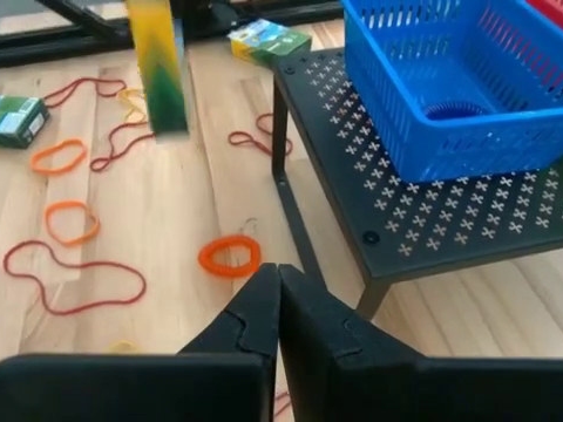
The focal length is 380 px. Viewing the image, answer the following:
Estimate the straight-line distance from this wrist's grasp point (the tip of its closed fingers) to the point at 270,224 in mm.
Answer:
274

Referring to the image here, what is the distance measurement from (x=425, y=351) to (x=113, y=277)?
0.276 metres

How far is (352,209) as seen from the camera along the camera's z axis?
22.2 cm

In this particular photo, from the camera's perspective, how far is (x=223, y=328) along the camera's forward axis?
2.61 inches

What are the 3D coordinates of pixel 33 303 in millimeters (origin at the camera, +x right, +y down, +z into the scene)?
(-223, 83, 319)

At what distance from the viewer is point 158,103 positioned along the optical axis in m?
0.256

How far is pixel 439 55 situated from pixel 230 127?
250 millimetres

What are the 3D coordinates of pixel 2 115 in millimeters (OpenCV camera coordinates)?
(-348, -120, 441)

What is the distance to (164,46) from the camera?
0.765 ft

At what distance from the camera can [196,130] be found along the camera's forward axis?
469 mm

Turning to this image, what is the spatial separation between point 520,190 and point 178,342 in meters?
0.264

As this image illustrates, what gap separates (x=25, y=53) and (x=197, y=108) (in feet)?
1.024

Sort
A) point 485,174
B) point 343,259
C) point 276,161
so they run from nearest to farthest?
point 485,174 < point 343,259 < point 276,161

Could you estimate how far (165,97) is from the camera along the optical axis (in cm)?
25.4

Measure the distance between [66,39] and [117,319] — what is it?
49.7 cm

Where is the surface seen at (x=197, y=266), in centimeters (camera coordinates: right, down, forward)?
(-7.9, 5.2, 35.0)

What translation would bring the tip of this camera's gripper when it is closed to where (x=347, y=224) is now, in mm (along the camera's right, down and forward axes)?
(36, -12, 107)

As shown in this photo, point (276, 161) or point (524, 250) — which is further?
point (276, 161)

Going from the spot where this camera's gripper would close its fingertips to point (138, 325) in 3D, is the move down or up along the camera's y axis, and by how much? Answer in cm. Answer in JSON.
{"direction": "down", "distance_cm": 7.8}

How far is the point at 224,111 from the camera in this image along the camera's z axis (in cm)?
49.2

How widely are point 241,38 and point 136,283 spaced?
400 mm

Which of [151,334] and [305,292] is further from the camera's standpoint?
[151,334]

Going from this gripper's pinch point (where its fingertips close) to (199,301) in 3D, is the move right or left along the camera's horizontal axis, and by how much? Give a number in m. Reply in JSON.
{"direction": "left", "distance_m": 0.073}

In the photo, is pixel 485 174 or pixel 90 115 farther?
pixel 90 115

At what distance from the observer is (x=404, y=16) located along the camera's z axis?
0.289 meters

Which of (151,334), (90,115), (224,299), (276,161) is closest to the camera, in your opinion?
(151,334)

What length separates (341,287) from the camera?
34.2 cm
